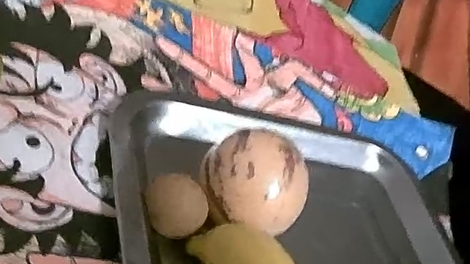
Q: Would pushing the striped round fruit at (253,182) away from the small tan ball at (176,204) send it rightward in this image? Format: JSON
A: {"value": "yes"}
Q: If the gripper is at the image centre, which way, left or right, must it move in the image to reach the metal tray at (395,241)? Format: JSON
A: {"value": "right"}
Q: On the horizontal interval spanning the centers of the striped round fruit at (253,182) and the small tan ball at (176,204), which end, right or left, is the small tan ball at (176,204) at? Format: JSON
A: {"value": "left"}
